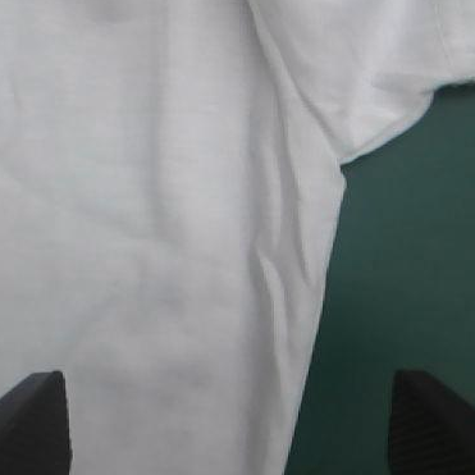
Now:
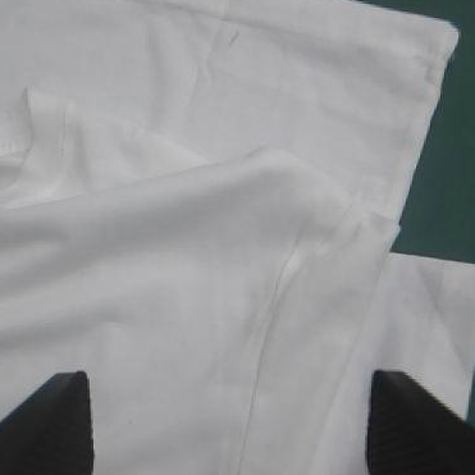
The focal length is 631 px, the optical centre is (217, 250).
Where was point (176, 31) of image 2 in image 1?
out of view
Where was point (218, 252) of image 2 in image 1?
out of view
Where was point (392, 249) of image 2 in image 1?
out of view
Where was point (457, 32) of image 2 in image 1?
out of view
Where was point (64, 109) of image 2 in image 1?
out of view
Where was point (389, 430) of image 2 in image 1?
on the gripper
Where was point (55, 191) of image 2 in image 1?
out of view
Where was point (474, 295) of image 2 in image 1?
out of view
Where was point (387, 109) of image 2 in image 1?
out of view
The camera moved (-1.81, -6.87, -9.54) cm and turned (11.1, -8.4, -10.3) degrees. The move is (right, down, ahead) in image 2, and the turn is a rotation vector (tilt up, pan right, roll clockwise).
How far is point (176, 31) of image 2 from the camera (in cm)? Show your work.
Same point in image 1: out of view, so can't triangulate
Depth by eye ≈ 35.4 cm
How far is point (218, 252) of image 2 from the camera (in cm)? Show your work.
Same point in image 1: out of view, so can't triangulate
Depth by eye ≈ 32.7 cm
